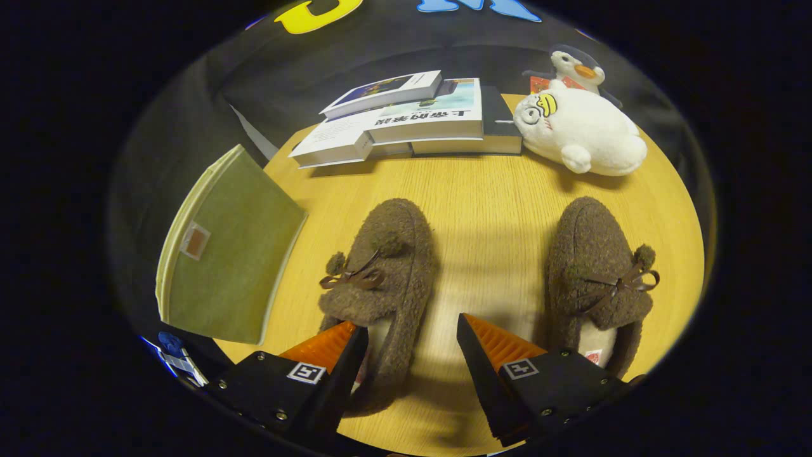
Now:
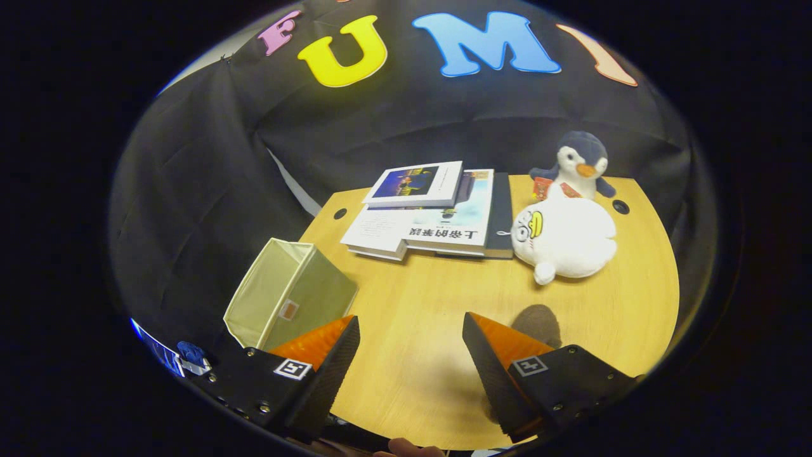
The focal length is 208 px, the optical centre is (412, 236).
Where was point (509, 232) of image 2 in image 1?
[511, 120]
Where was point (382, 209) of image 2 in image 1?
[343, 116]
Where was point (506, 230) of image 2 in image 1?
[507, 119]
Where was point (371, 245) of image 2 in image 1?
[324, 147]
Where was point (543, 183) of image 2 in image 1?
[541, 82]
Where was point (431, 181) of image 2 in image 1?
[404, 82]
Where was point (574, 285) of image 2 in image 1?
[610, 191]
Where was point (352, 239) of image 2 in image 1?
[302, 149]
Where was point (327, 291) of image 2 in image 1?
[254, 212]
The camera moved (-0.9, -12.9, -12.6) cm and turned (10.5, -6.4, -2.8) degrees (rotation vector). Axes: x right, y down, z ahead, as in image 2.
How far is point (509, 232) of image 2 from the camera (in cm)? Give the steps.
Match in image 1: (511, 120)
Lens distortion: too large to triangulate
Depth by eye ≈ 37.2 cm
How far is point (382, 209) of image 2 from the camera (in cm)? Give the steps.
Match in image 1: (343, 116)
Lens distortion: too large to triangulate
Depth by eye ≈ 51.2 cm
